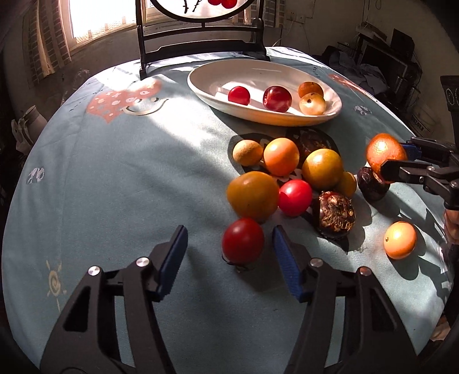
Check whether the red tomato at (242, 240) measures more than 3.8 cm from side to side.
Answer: no
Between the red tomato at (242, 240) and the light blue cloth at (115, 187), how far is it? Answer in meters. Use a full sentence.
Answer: From the light blue cloth at (115, 187) to the red tomato at (242, 240) it is 0.132 m.
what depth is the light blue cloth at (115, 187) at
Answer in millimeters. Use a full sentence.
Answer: Seen from the camera, the light blue cloth at (115, 187) lies at a depth of 147 mm.
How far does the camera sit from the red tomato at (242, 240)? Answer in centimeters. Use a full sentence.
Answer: The red tomato at (242, 240) appears at a camera distance of 10.4 cm.
